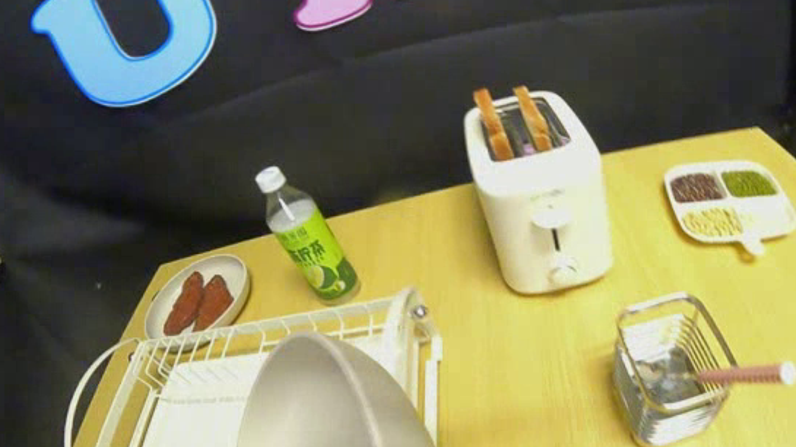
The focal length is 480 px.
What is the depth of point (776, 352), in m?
0.361
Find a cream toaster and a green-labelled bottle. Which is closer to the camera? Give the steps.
Cream toaster: pixel (538, 184), depth ~ 41.1 cm
Green-labelled bottle: pixel (298, 224), depth ~ 50.9 cm
Depths: 41.1 < 50.9
Closer to the camera: cream toaster
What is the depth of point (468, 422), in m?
0.421
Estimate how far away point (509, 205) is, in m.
0.432
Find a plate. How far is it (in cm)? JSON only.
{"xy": [227, 268], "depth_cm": 70.4}
